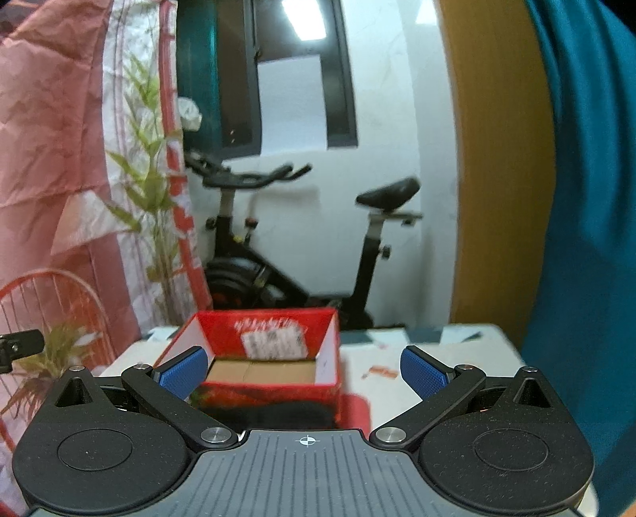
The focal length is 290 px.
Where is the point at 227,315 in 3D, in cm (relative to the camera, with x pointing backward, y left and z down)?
(-60.8, 16.1, 8.0)

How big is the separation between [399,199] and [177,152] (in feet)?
2.555

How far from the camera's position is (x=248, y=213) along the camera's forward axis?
4.617 ft

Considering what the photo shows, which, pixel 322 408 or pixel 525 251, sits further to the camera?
pixel 525 251

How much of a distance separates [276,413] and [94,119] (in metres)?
0.774

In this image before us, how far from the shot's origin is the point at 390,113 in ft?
3.726

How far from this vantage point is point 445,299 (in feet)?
2.994

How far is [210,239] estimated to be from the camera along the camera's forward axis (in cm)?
121.1

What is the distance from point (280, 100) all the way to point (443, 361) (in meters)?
1.386

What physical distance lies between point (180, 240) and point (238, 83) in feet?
3.322

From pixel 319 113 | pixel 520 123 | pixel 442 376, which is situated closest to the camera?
pixel 442 376

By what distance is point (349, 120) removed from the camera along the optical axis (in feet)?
4.261

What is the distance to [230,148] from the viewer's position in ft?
4.765

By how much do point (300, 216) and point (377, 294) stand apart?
1.750 ft

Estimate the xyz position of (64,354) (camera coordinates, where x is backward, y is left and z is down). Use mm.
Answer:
(-481, 527, 169)

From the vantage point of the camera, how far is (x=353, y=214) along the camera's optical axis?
1.323 meters

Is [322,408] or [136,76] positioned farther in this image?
[136,76]

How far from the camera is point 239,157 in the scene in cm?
139.8

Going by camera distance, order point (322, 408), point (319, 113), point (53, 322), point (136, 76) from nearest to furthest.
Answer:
point (322, 408) → point (53, 322) → point (136, 76) → point (319, 113)

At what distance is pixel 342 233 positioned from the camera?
53.51 inches

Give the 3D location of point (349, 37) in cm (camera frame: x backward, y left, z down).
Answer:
(-103.0, -21.0, -110.9)

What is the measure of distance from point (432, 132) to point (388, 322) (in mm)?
953

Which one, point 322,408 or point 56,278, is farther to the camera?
point 56,278
